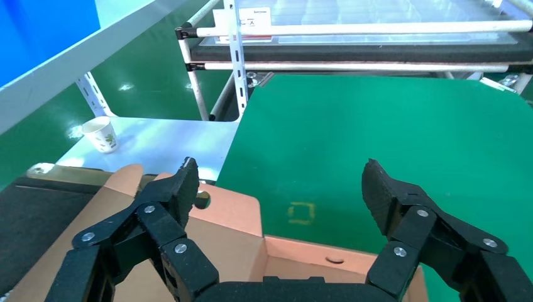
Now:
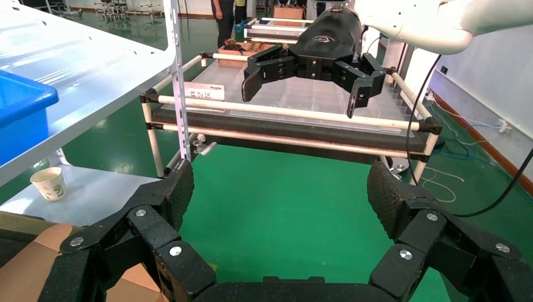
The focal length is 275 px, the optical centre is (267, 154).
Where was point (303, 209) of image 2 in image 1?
[401, 134]
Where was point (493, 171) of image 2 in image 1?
out of view
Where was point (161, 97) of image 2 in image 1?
[199, 30]
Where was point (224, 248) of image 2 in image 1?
[316, 184]
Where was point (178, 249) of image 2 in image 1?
on the gripper
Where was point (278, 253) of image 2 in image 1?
hidden
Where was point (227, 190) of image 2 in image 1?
[301, 120]
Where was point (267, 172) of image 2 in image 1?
[344, 97]
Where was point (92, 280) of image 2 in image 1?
on the gripper
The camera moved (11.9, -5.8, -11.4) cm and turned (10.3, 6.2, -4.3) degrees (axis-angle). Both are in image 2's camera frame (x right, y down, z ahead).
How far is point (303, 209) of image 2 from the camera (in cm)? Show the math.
In image 1: (401, 134)
Lens distortion: small
Without the rotation = (401, 134) rotated by (-10.3, -6.2, 4.3) degrees = (366, 192)
Shift in x = 366 − 303 = 63 px
Pixels from centre = 366 − 267 = 99 px
Depth = (focal length × move right − pixels from centre × move ahead) / shift = (275 × 11.9 − 99 × (-11.4)) / 63 = (3272.5 − (-1128.6)) / 63 = 4401.1 / 63 = 69.9 cm
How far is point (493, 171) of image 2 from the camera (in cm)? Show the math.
In image 1: out of view, so can't triangulate
Estimated depth ≈ 256.8 cm
